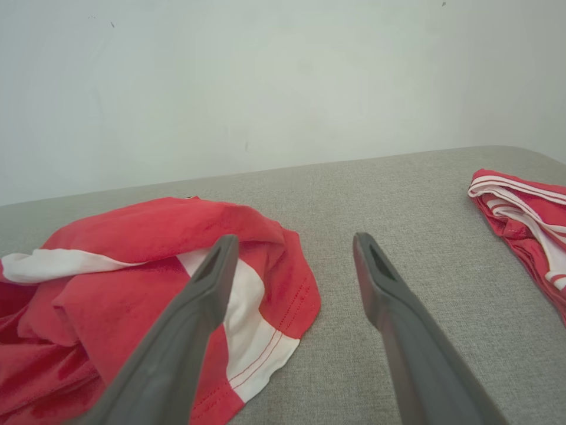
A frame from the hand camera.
Query: Give a pixel on any garment, and its distance along the optical axis in millimeters. Don't guess: give 'null' if it isn't shown.
Result: (x=123, y=295), 159 millimetres
Query: If I'm looking through this camera, how far away is the spot at (x=538, y=73)?
Result: 514 millimetres
